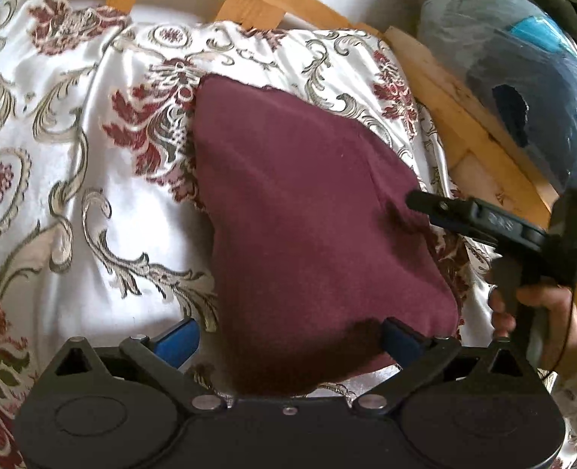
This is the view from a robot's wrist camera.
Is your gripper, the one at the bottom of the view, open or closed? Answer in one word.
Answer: Open
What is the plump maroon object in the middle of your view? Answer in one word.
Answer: Pillow
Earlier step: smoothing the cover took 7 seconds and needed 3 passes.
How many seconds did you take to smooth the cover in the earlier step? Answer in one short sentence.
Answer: Smoothing the cover took 7 seconds.
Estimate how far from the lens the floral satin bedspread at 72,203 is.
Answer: About 5.4 inches from the camera.
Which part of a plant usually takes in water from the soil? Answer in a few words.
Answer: The roots
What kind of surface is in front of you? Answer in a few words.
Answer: Shiny white floral fabric
